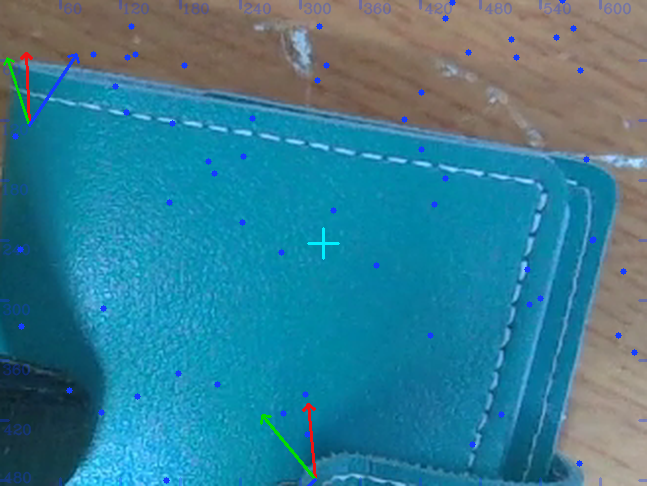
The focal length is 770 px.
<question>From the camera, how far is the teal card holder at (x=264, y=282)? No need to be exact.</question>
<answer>95 mm</answer>
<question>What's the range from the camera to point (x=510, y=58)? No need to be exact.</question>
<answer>106 mm</answer>
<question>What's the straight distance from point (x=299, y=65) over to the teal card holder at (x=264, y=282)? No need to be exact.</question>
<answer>32 mm</answer>
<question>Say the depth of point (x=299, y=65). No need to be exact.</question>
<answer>107 mm</answer>
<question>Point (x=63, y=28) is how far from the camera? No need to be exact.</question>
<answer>106 mm</answer>
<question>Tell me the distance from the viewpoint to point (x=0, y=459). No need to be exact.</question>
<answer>89 mm</answer>
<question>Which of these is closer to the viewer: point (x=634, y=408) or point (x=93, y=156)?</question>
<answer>point (x=93, y=156)</answer>
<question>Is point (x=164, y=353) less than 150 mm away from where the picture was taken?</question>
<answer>yes</answer>
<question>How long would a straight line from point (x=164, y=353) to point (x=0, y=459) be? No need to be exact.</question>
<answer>23 mm</answer>
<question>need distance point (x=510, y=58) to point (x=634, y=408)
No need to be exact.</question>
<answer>55 mm</answer>
